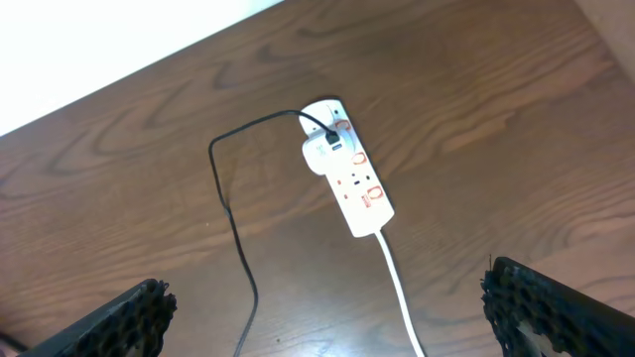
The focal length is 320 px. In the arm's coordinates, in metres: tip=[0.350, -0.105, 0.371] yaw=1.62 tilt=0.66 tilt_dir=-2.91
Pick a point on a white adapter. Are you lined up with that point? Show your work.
White adapter: pixel (338, 160)
Going straight down, the gripper lands at: (351, 257)
Error right in the picture: about -0.014 m
Error up in the picture: about 0.132 m
Picture right, in the arm's axes = (cos(yaw), sin(yaw)) = (cos(1.62), sin(1.62)) = (-0.049, 0.999)
Picture up, in the arm's axes = (-sin(yaw), cos(yaw)) = (-0.999, -0.049)
Move = error right * picture right + error up * picture up = -0.014 * (-0.049, 0.999) + 0.132 * (-0.999, -0.049) = (-0.131, -0.020) m
Target = tip + move = (0.350, -0.105) + (-0.131, -0.020) = (0.219, -0.125) m
Distance to move = sqrt((-0.131)^2 + (-0.020)^2) = 0.133 m
Lined up (within 0.02 m)? 0.133 >= 0.02, so no
